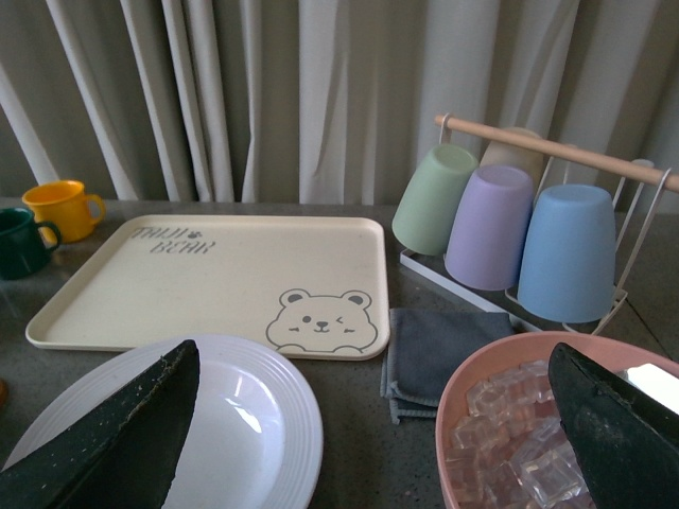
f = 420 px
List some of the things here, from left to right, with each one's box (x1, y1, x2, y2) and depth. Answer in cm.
- dark green mug: [0, 208, 62, 280]; 52.5 cm
- white plate: [5, 335, 323, 509]; 33.1 cm
- yellow mug: [22, 180, 105, 243]; 57.1 cm
- cream bear tray: [25, 215, 389, 359]; 50.0 cm
- gray cloth: [380, 309, 515, 424]; 40.4 cm
- green cup: [393, 143, 478, 256]; 44.8 cm
- cup drying rack: [400, 113, 679, 334]; 52.0 cm
- pink bowl: [435, 331, 679, 509]; 29.9 cm
- purple cup: [445, 165, 534, 291]; 37.8 cm
- beige cup: [480, 127, 545, 193]; 48.1 cm
- blue cup: [518, 185, 615, 323]; 35.1 cm

